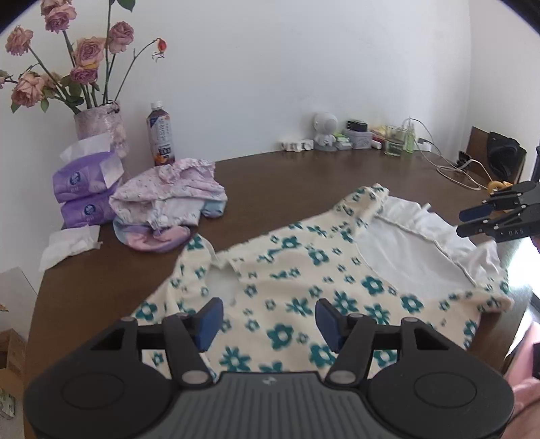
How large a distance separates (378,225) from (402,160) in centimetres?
51.4

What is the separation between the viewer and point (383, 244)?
382 millimetres

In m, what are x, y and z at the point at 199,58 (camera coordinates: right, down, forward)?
(-0.192, -0.506, 0.527)

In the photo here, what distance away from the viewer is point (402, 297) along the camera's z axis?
0.947 ft

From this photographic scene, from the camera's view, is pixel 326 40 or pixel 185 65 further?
pixel 326 40

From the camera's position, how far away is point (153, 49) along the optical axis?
454 mm

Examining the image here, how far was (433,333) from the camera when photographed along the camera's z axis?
75 mm

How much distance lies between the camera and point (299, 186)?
0.559 meters

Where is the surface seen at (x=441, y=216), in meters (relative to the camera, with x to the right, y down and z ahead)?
(0.385, -0.062, 0.464)

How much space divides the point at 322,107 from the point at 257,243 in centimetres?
65.6

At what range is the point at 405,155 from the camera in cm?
82.2

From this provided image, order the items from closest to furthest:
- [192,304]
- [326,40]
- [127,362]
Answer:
1. [127,362]
2. [192,304]
3. [326,40]

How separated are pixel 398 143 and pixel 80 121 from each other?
98.2 centimetres

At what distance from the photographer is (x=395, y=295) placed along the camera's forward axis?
29.1 cm

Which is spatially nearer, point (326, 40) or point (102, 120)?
point (102, 120)

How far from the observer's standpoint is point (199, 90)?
1.913ft

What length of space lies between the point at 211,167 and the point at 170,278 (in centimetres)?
34.8

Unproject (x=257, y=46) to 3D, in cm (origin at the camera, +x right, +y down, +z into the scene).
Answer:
(-3.6, -58.1, 56.6)

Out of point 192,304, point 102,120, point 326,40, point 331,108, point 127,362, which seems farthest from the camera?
point 331,108

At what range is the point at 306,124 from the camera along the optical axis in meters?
0.789

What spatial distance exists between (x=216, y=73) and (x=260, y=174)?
0.328 meters

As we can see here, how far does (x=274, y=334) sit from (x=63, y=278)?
361 millimetres

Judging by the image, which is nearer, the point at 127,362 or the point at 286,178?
the point at 127,362
